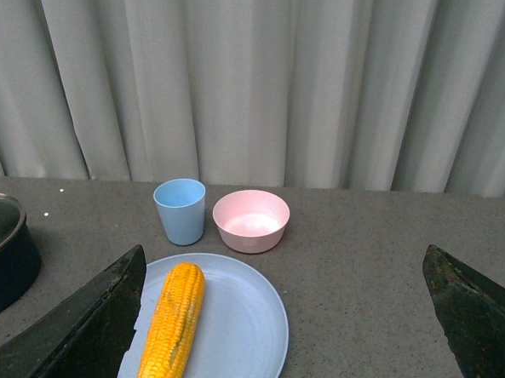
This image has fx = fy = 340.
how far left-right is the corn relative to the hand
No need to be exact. left by 88 millimetres
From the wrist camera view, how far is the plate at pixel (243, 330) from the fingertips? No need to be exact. 335 millimetres
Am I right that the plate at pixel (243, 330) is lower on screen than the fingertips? yes
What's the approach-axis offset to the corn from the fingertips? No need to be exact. 150 millimetres
